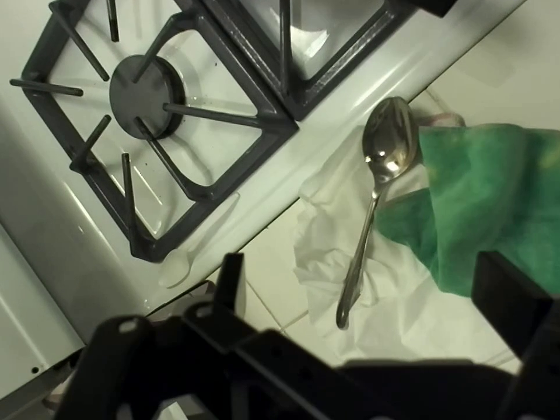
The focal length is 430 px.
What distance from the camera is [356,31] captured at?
307 millimetres

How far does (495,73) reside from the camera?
273 millimetres

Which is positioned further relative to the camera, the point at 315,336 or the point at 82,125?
the point at 82,125

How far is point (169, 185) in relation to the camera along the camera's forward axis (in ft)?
1.361

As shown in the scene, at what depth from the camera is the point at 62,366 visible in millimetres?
360

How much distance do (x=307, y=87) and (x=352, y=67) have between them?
3.7 cm

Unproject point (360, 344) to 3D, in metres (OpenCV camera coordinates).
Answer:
(0.061, 0.102, 0.323)

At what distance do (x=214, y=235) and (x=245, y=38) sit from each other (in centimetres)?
17.3

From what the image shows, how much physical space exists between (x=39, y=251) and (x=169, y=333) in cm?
47.3

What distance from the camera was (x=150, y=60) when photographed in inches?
14.12

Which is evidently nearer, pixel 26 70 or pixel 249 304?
pixel 249 304

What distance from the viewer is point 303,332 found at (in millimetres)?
376

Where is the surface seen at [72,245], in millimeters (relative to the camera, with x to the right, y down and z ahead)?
(-234, 40, 485)

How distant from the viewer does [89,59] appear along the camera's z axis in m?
0.398

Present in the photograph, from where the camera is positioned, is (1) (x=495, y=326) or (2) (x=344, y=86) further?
(2) (x=344, y=86)

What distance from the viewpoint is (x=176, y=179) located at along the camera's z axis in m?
0.376

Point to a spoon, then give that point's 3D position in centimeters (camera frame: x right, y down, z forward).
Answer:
(389,137), at (7.4, -4.9, 28.8)

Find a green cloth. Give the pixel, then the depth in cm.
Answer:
[524,203], 27.3 cm

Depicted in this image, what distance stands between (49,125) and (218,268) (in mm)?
239
